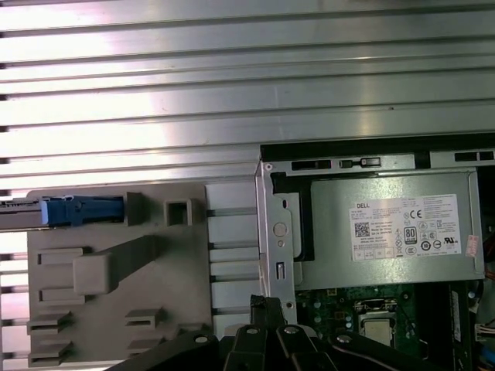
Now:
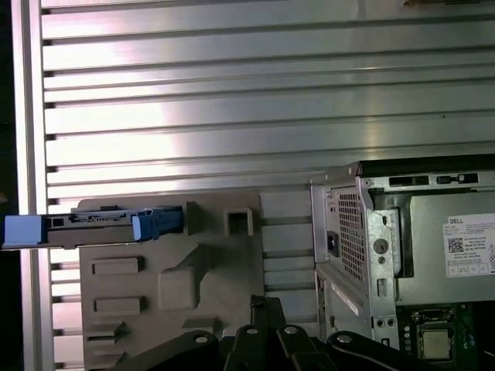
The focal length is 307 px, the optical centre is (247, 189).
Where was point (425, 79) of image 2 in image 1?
[372, 71]
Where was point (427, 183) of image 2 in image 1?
[329, 167]
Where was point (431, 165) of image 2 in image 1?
[336, 149]
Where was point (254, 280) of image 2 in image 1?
[199, 271]
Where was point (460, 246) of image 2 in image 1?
[366, 230]
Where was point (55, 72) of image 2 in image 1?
[6, 64]
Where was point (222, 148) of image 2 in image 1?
[169, 140]
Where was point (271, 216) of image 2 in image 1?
[220, 207]
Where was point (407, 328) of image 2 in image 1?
[348, 318]
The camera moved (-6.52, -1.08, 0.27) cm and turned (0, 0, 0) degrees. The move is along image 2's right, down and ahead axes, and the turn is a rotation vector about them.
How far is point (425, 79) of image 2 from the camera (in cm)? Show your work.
In image 1: (372, 71)
Lens distortion: small
Corrected for the turn = (372, 71) rotated by (0, 0, 0) degrees = (372, 71)
Parallax in x = 372 - 425 = -53 px
Pixels from centre = 372 - 247 = 125 px
Depth = (focal length · move right - pixels from centre · move ahead) / parallax = (307 · (-6.52) - 125 · 0.27) / (-53) = (-2001.64 - 33.75) / (-53) = -2035.39 / (-53) = 38.4 cm
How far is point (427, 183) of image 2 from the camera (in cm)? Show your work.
In image 1: (329, 167)
Lens distortion: small
Corrected for the turn = (329, 167) rotated by (0, 0, 0) degrees = (329, 167)
Parallax in x = 329 - 427 = -98 px
Pixels from centre = 329 - 247 = 82 px
Depth = (focal length · move right - pixels from centre · move ahead) / parallax = (307 · (-6.52) - 82 · 0.27) / (-98) = (-2001.64 - 22.14) / (-98) = -2023.78 / (-98) = 20.7 cm
